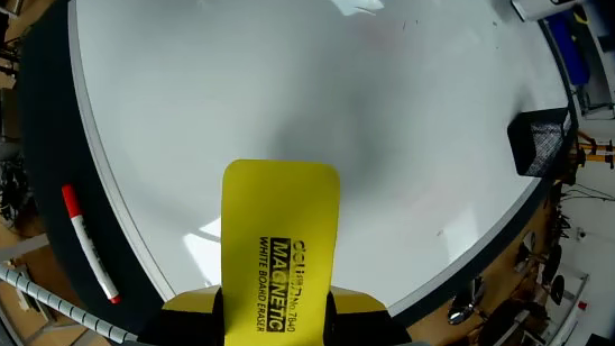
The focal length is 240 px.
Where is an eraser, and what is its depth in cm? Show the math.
Pixel: (280, 260)
Edge pixels: (220, 267), (333, 271)
Apparent size = √((333 - 220)² + (271 - 267)²) = 113 px
Real size ≈ 4.4 cm
Depth = focal length × real size / apparent size = 240 × 4.4 / 113 = 9.3 cm
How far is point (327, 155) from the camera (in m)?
0.190
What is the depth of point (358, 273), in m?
0.201
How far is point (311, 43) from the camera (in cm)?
18.0
